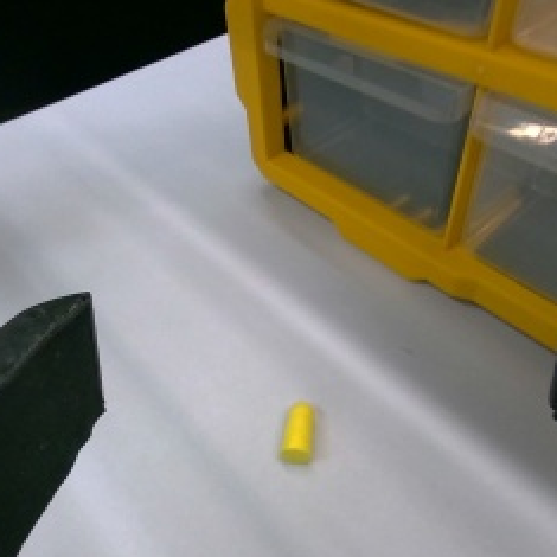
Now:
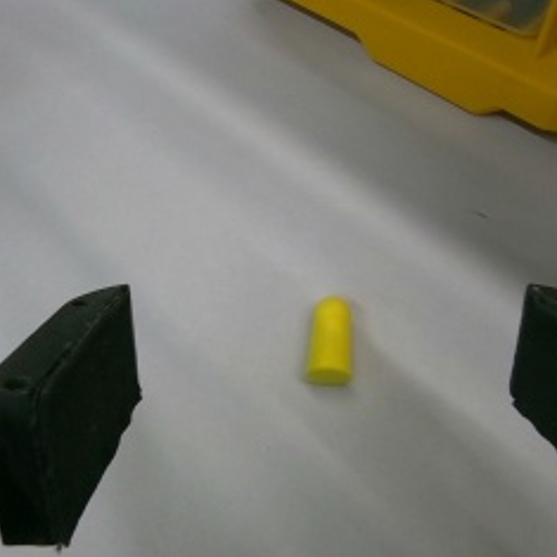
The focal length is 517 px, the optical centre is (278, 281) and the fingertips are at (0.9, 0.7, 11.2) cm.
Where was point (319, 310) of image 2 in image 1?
[292, 410]
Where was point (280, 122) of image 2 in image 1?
[273, 275]
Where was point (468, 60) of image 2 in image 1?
[402, 247]
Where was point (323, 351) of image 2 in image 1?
[292, 438]
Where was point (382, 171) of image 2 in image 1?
[343, 316]
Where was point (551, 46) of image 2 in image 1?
[453, 243]
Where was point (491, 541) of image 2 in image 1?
out of view
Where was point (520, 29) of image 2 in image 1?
[435, 230]
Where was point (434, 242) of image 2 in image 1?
[377, 369]
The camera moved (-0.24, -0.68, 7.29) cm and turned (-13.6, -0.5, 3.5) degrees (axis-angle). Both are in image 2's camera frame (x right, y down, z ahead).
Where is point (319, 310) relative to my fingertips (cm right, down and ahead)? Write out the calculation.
In image 1: (292, 410)
Lens distortion: small
With the camera's turn undone = (292, 410) rotated by (13.6, 0.5, -3.5) degrees = (300, 284)
Parallax in y = 284 - 310 = -26 px
Pixels from centre = 284 - 281 = 3 px
Depth = (focal length × move down - pixels from centre × move ahead) / parallax = (517 × (-0.68) - 3 × 7.29) / (-26) = (-351.56 - 21.87) / (-26) = -373.43 / (-26) = 14.4 cm
Right of the camera = (x - centre x) × depth / focal length = (319 - 278) × 14.4 / 517 = 1.1 cm
Down from the camera = (y - centre y) × depth / focal length = (310 - 281) × 14.4 / 517 = 0.8 cm
From the fingertips = (right, down, depth) - fingertips = (1.1, 0.8, 14.4) - (0.9, 0.7, 11.2) = (0.2, 0.1, 3.2) cm
Would the fingertips close on that exact spot? no
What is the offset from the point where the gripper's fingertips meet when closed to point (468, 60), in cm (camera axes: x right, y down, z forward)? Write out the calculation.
In image 1: (402, 247)
Lens distortion: small
With the camera's turn undone = (402, 247) rotated by (13.6, 0.5, -3.5) degrees = (406, 111)
Parallax in x = 406 - 468 = -62 px
Pixels from centre = 406 - 278 = 128 px
Depth = (focal length × move right - pixels from centre × move ahead) / parallax = (517 × (-0.24) - 128 × 7.29) / (-62) = (-124.08 - 933.12) / (-62) = -1057.2 / (-62) = 17.1 cm
Right of the camera = (x - centre x) × depth / focal length = (468 - 278) × 17.1 / 517 = 6.3 cm
Down from the camera = (y - centre y) × depth / focal length = (60 - 281) × 17.1 / 517 = -7.3 cm
From the fingertips = (right, down, depth) - fingertips = (6.3, -7.3, 17.1) - (0.9, 0.7, 11.2) = (5.4, -8.0, 5.9) cm
Would the fingertips close on that exact spot? no
